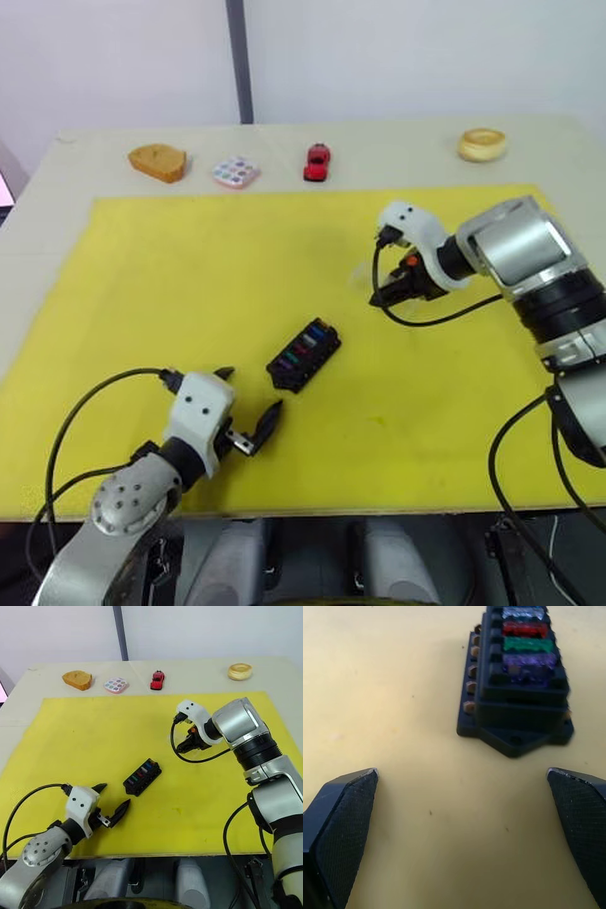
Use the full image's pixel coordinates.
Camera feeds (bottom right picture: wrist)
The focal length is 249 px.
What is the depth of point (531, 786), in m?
0.101
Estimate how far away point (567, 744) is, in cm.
11.3
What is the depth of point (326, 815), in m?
0.063
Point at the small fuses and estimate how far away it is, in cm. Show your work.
Position in the image: (528, 644)
Endpoints: (503, 643), (553, 645)
Span in the image = √((553 − 503)² + (645 − 643)²) = 50 px
Real span ≈ 2.1 cm
Distance from the camera = focal length × real span / span in the image = 249 × 2.1 / 50 = 10.5 cm
